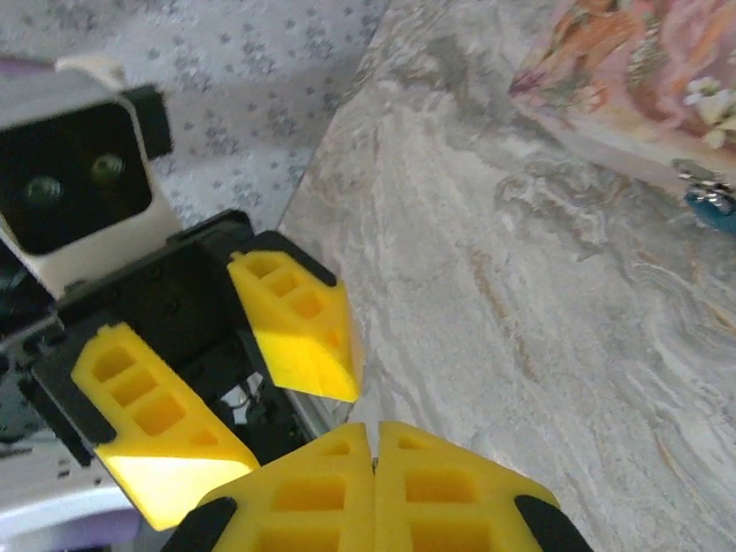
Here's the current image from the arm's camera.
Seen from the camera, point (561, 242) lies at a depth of 322 millimeters.
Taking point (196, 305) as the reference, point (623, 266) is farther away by 113 millimeters.
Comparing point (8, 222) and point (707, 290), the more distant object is point (707, 290).
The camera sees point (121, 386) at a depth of 122 millimeters.
